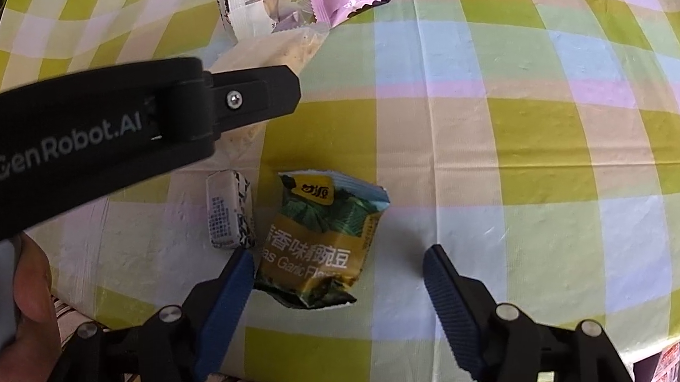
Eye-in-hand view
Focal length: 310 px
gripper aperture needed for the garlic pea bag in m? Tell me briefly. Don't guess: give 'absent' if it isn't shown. To grasp the garlic pea bag, the gripper must open about 0.037 m.
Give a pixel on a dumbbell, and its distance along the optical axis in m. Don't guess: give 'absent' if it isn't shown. absent
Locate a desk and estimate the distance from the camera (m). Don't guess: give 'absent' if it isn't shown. (543,155), 0.126 m
